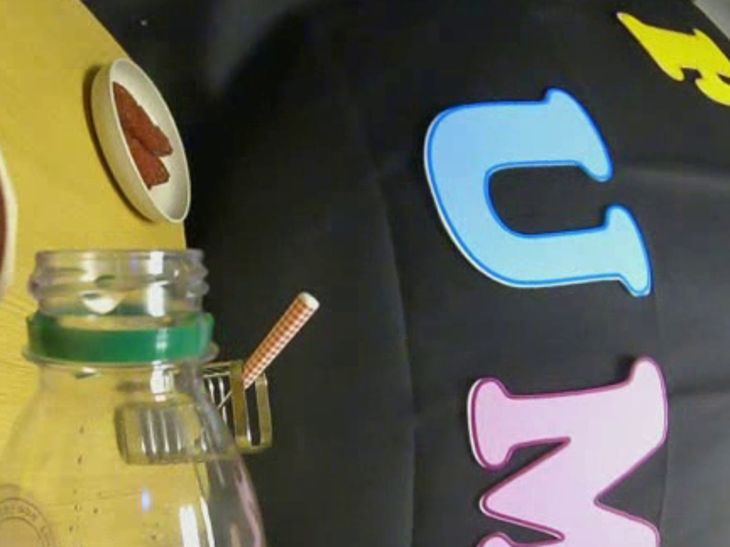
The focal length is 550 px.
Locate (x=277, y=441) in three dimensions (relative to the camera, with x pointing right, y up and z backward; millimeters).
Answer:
(-97, -224, -615)

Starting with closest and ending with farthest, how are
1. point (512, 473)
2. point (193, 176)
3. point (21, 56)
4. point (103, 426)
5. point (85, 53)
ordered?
point (103, 426) < point (21, 56) < point (85, 53) < point (512, 473) < point (193, 176)

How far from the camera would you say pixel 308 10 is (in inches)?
32.67

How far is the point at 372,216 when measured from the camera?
70.3 cm

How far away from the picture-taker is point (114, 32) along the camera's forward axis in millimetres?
819

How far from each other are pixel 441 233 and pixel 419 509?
0.37 metres

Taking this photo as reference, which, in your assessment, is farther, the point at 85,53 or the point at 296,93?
the point at 296,93

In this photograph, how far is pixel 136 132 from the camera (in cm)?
53.2

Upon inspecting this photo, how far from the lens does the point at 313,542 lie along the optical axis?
579mm

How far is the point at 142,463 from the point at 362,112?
74.0cm

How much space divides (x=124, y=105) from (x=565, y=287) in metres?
0.56

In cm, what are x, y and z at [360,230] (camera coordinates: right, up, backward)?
(-0.3, 6.1, -69.6)

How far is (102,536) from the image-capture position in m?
0.07

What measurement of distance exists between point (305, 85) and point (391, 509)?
2.130 feet

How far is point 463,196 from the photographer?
28.11 inches

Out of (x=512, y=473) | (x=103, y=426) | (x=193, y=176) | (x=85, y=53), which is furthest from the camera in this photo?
(x=193, y=176)

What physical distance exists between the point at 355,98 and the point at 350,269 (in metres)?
0.29

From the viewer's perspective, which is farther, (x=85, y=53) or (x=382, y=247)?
(x=382, y=247)

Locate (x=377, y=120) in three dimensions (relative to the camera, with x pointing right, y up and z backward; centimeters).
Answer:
(3.5, 24.0, -74.9)

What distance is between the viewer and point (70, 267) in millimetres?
75

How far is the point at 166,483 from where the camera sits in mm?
76

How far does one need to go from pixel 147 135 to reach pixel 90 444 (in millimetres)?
555

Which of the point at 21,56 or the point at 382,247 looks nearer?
the point at 21,56
